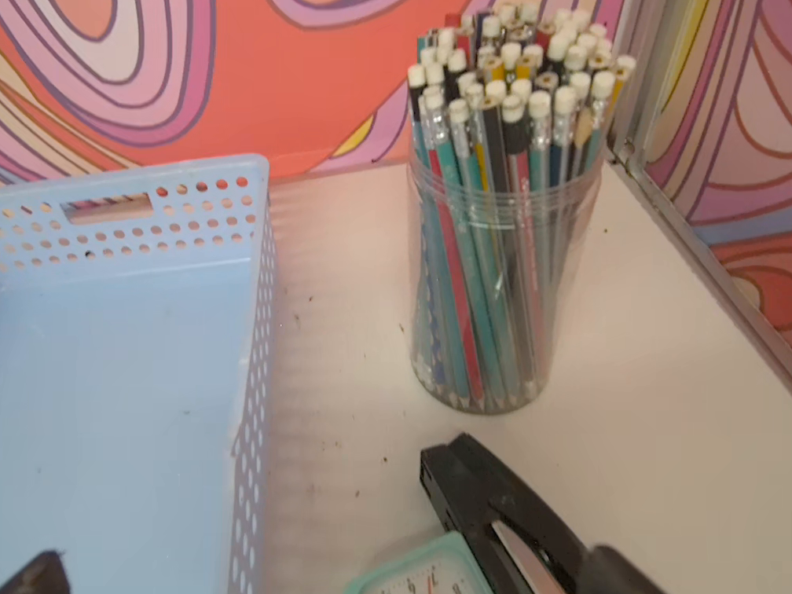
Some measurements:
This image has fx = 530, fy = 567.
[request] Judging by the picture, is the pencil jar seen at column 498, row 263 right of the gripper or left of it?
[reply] Right.
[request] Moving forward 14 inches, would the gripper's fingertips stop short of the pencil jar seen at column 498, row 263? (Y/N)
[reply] N.
